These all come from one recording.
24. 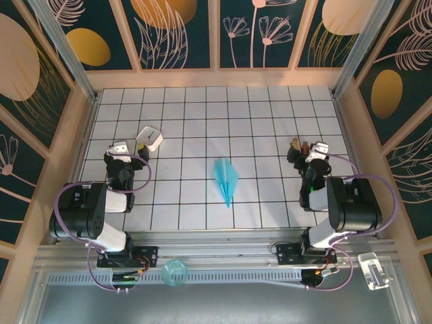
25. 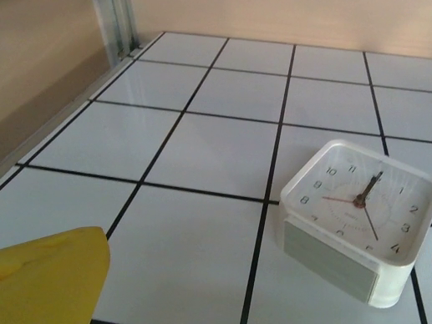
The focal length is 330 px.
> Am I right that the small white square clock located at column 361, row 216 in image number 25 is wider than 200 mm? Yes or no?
no
